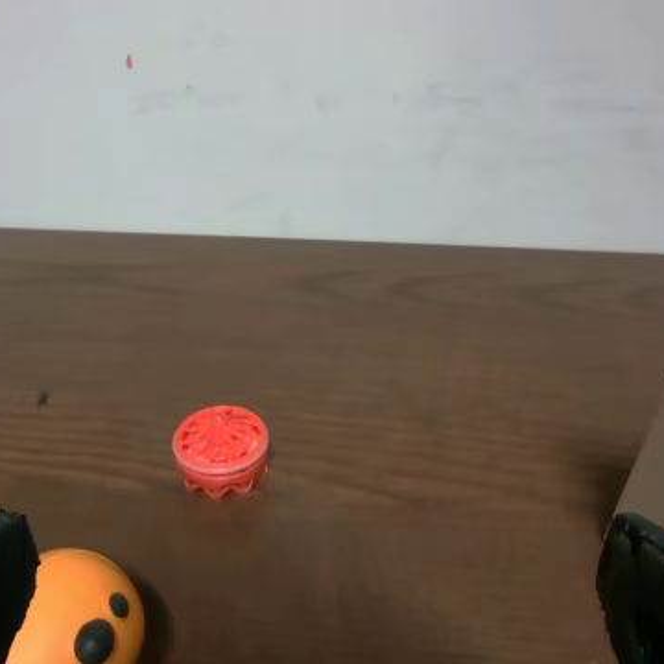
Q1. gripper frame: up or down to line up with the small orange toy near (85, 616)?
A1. Down

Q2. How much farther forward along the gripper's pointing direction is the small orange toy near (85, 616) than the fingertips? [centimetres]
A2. Around 6.4 cm

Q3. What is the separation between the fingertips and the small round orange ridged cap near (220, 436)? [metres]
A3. Around 0.237 m

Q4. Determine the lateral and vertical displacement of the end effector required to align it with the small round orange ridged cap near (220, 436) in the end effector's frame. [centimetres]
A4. 4.8 cm left; 12.2 cm down

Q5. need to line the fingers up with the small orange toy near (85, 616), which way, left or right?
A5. Left

